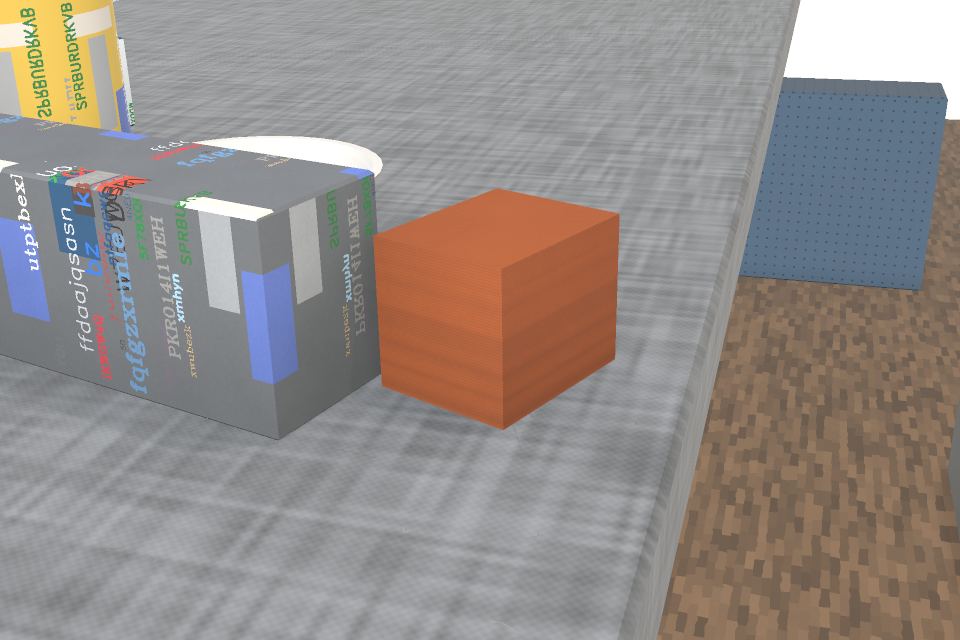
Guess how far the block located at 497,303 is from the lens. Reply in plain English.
It's 8.8 inches away.

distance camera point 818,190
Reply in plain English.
108.2 inches.

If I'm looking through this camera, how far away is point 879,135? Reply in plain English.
I'd estimate 104.7 inches.

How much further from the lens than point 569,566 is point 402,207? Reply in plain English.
Around 7.3 inches deeper.

